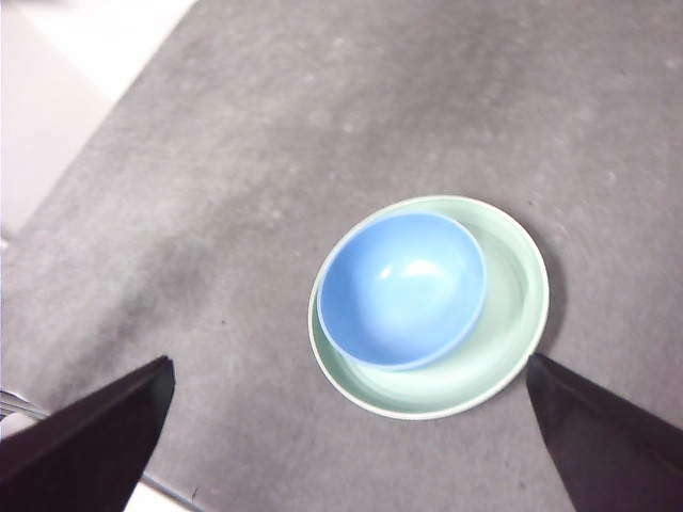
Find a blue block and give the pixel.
not found
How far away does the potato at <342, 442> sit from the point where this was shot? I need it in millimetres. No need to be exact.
not in view
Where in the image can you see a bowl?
<403, 288>
